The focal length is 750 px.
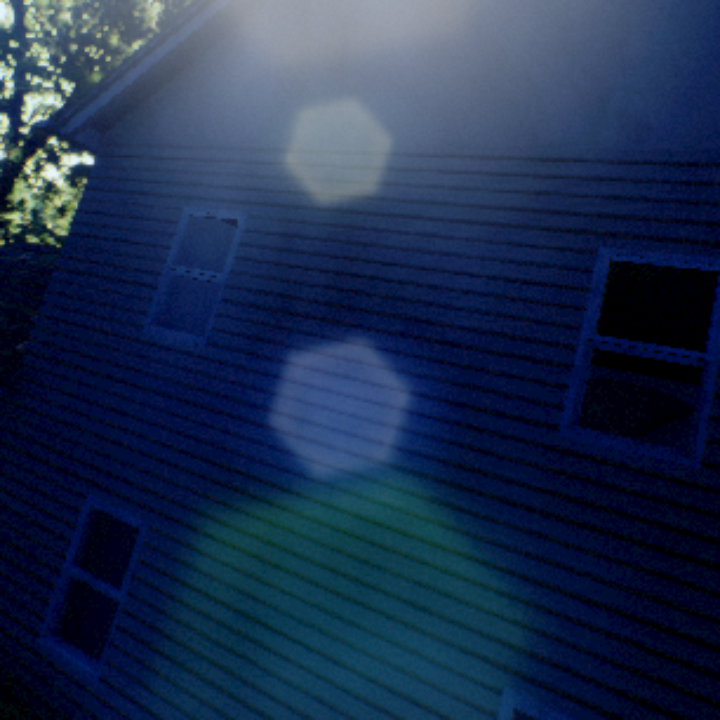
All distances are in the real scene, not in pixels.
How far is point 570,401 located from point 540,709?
7.33ft

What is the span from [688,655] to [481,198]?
3.95 m

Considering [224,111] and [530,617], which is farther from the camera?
[224,111]

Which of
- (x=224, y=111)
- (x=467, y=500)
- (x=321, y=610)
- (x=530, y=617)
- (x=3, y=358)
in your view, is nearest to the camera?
(x=530, y=617)

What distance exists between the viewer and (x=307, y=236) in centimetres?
793

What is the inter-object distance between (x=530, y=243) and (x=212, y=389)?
3.67 meters

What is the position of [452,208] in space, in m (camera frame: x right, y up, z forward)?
(0.88, 1.48, 7.11)

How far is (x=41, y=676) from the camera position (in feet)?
27.6

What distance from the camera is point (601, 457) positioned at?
19.7ft

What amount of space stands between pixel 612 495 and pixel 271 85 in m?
5.94

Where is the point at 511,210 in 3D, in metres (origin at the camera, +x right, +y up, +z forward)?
(1.38, 1.39, 6.80)

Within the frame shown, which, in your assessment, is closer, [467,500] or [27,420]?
[467,500]

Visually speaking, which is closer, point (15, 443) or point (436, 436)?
point (436, 436)

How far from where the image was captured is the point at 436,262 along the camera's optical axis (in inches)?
279

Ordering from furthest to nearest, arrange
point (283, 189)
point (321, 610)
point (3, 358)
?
point (3, 358) → point (283, 189) → point (321, 610)

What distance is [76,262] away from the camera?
32.1 feet

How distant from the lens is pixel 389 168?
758 centimetres

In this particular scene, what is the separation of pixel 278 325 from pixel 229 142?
2599mm

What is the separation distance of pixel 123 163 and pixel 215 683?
20.9 ft

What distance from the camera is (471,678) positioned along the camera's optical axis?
6.17 meters

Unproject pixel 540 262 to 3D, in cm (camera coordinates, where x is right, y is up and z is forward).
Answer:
(156, 88, 656)

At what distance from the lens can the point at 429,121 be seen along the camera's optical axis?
746cm

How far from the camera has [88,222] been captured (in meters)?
9.87
